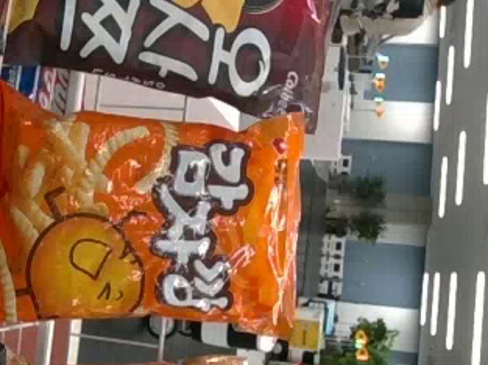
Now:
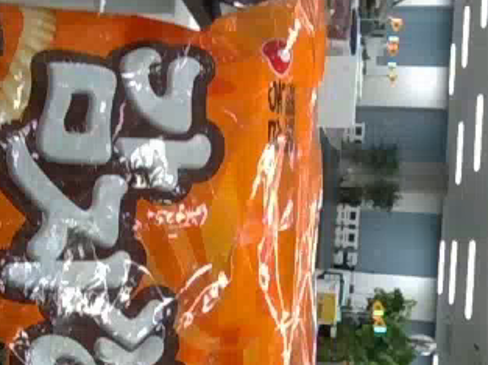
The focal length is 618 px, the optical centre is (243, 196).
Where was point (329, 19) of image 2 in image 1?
[306, 124]
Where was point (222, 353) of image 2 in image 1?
[249, 289]
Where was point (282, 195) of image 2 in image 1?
[280, 213]
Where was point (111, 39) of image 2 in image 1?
[204, 138]
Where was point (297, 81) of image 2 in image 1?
[288, 158]
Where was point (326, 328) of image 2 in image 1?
[310, 355]
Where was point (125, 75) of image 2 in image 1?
[211, 156]
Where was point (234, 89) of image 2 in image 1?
[259, 162]
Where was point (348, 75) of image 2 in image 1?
[335, 110]
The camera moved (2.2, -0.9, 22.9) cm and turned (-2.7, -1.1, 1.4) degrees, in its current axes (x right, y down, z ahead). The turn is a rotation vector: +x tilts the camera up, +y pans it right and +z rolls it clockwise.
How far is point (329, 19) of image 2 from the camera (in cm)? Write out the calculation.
Same point in image 1: (306, 124)
Lens distortion: small
Without the rotation = (306, 124) rotated by (2.7, 1.1, -1.4) degrees = (316, 92)
Disparity in y = 92 - 19 = 73 px
Pixels from centre = 92 - 196 = -104 px
Depth = (focal length × move down - pixels from centre × move ahead) / disparity = (618 × (-0.9) - (-104) × 22.9) / 73 = (-556.2 - (-2381.6)) / 73 = 1825.4 / 73 = 25.0 cm
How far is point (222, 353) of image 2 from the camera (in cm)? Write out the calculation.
Same point in image 1: (249, 289)
Lens distortion: small
Without the rotation = (249, 289) rotated by (2.7, 1.1, -1.4) degrees = (263, 259)
Disparity in y = 259 - 353 = -94 px
Pixels from centre = 259 - 196 = 63 px
Depth = (focal length × move down - pixels from centre × move ahead) / disparity = (618 × (-0.9) - 63 × 22.9) / (-94) = (-556.2 - 1442.7) / (-94) = -1998.9 / (-94) = 21.3 cm
